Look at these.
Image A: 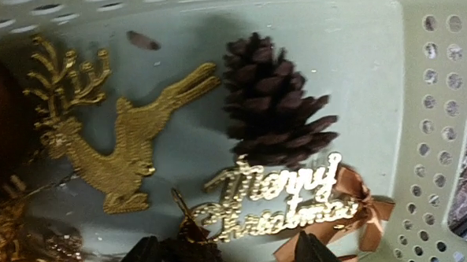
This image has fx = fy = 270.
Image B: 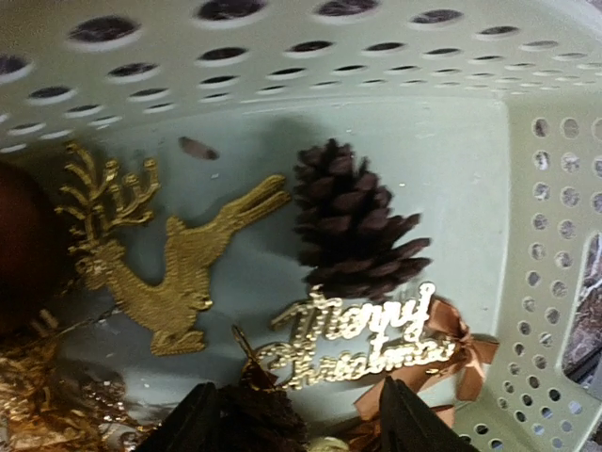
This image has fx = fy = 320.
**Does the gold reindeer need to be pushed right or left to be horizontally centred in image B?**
Right

